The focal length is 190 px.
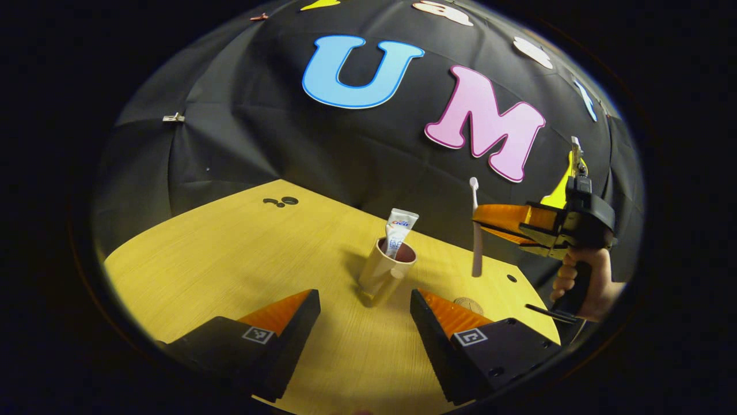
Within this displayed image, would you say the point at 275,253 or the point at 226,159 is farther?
the point at 226,159

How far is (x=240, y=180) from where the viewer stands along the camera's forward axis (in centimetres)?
56.7

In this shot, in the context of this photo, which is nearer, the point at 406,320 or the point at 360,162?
the point at 406,320

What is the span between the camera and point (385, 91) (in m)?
0.392

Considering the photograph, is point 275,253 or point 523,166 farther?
point 523,166

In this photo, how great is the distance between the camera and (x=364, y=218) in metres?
0.587

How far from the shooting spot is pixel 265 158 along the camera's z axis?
56.6 cm

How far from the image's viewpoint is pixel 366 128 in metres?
0.466

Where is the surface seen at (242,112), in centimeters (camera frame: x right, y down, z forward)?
(-44.1, -39.5, 44.5)

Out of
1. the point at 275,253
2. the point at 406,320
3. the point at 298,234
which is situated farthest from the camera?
the point at 298,234

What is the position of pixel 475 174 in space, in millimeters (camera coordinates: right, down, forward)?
(317, -125, 465)

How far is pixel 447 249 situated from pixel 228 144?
871mm

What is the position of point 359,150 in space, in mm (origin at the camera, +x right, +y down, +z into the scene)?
(-24, -204, 511)

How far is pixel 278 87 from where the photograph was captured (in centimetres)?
41.2

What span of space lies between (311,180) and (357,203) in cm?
18.3

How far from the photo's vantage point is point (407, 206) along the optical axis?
0.582 metres

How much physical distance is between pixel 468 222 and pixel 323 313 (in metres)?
0.536

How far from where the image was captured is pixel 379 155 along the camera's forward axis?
1.660 feet

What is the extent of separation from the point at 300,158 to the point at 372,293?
50.8 cm

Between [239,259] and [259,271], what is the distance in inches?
1.91

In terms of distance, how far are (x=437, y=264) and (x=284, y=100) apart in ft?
2.356

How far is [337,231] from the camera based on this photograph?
460 millimetres

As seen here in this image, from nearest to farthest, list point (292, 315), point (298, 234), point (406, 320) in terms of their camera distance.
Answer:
point (292, 315), point (406, 320), point (298, 234)
